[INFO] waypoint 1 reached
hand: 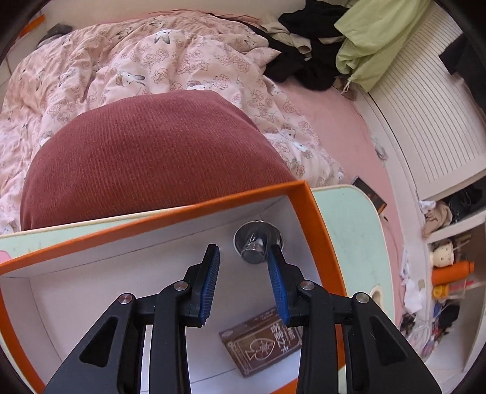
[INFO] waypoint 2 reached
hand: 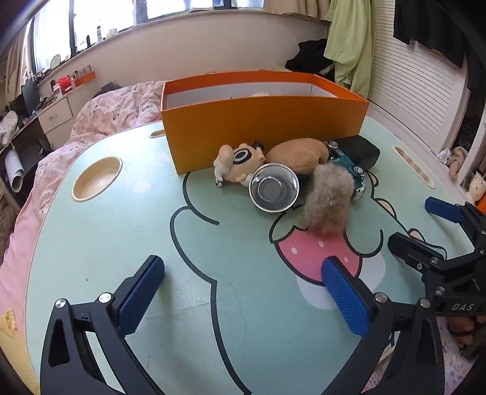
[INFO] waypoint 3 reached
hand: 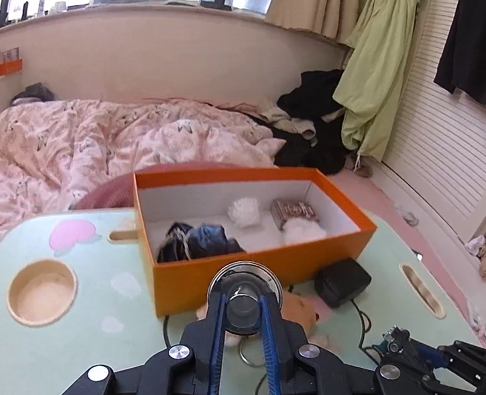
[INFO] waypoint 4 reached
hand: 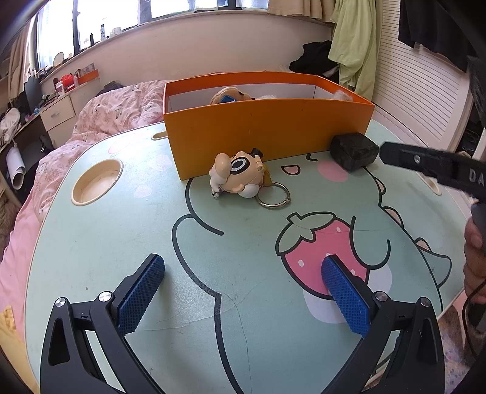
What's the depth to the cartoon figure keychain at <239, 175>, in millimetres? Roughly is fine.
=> 130
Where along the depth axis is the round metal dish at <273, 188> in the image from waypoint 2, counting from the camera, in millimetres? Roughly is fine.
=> 135
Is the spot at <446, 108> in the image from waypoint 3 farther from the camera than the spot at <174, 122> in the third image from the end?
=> yes
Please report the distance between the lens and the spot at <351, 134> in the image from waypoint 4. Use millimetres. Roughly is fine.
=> 181
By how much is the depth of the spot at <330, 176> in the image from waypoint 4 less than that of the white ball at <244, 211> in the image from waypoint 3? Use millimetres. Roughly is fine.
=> 133
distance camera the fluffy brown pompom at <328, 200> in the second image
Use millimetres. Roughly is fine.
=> 107
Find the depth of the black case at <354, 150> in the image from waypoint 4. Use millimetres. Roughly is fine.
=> 159
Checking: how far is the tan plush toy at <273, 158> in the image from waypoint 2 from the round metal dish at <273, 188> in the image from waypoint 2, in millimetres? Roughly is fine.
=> 26
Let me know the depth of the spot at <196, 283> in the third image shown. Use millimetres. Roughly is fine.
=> 184
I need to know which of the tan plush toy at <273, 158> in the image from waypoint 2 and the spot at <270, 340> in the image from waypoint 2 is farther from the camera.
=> tan plush toy at <273, 158> in the image from waypoint 2
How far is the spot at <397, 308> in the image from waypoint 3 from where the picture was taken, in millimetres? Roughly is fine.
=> 256
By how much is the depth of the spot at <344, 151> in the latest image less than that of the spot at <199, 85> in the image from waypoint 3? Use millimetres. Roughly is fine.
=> 1135
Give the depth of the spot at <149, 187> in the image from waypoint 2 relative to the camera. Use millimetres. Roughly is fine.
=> 160
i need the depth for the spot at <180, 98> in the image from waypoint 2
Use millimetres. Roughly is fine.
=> 212
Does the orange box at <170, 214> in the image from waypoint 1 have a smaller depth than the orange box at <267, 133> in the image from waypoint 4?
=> yes
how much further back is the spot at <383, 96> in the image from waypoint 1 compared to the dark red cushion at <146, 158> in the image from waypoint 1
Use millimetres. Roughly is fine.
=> 423
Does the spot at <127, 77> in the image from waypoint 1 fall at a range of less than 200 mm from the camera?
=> no
